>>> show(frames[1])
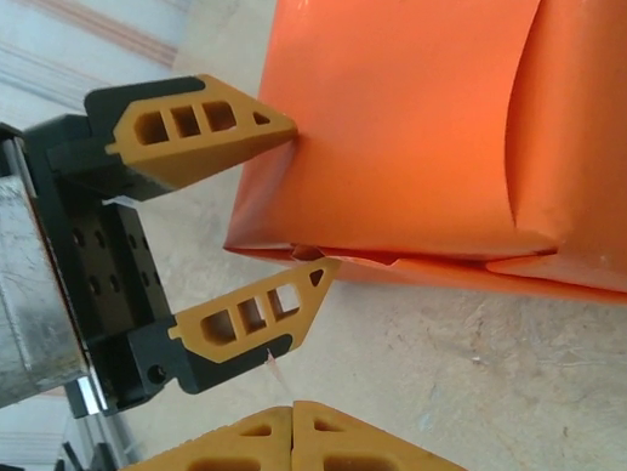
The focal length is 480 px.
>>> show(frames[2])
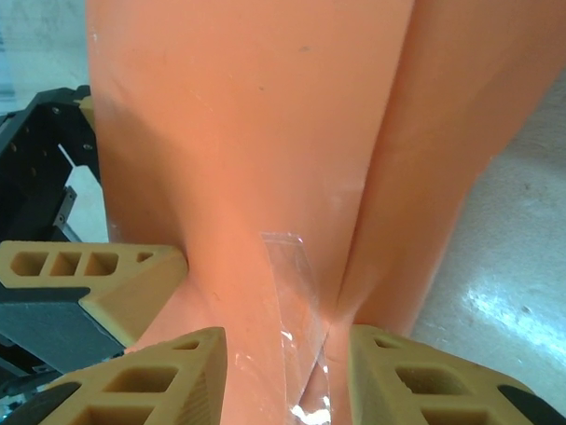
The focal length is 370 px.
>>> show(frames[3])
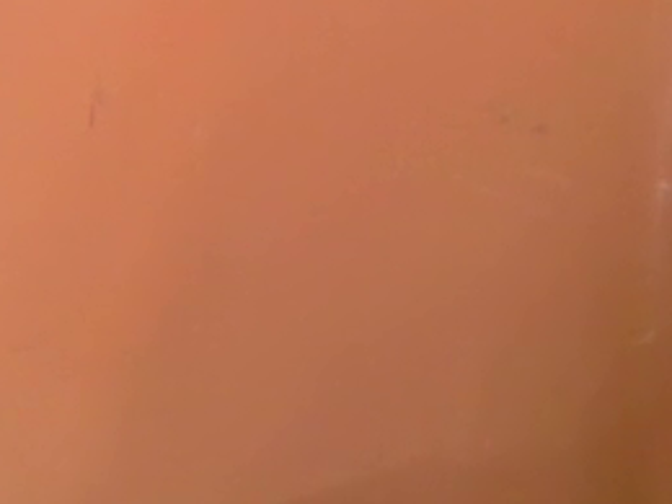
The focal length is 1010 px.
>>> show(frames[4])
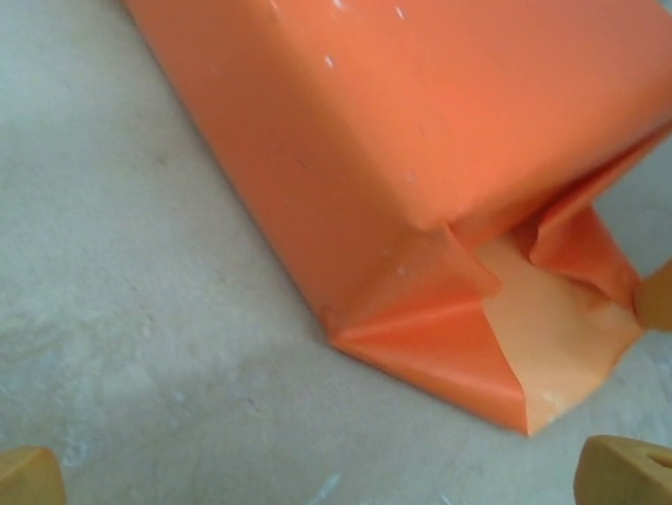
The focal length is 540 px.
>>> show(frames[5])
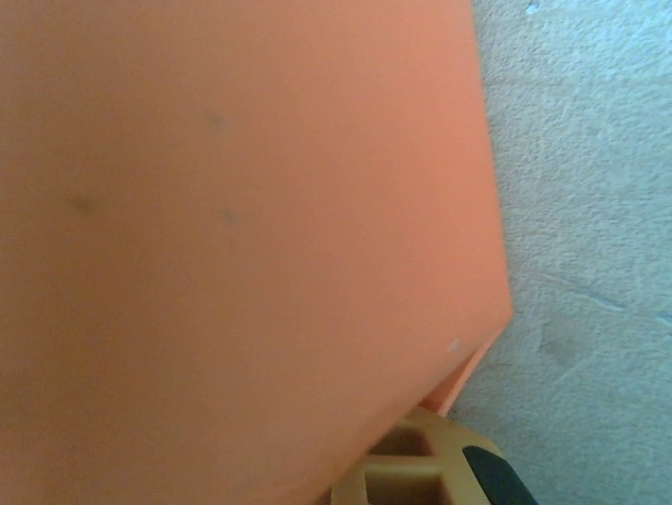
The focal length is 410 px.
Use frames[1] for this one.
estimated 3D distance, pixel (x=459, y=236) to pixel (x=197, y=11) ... 63.3 cm
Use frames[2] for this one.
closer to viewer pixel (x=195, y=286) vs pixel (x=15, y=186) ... Pixel (x=195, y=286)
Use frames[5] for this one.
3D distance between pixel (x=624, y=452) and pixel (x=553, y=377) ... 1.4 cm
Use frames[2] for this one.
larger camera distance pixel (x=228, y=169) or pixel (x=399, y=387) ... Pixel (x=228, y=169)
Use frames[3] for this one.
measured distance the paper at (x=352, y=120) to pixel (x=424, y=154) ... 0.9 cm
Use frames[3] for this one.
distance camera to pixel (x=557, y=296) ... 8.1 cm
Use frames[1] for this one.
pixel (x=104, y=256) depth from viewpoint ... 15.8 cm
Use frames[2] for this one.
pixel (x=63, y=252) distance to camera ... 13.2 cm
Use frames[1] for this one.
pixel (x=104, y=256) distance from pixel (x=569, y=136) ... 13.8 cm
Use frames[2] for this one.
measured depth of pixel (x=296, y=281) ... 10.5 cm
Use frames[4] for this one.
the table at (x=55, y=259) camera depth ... 15.5 cm
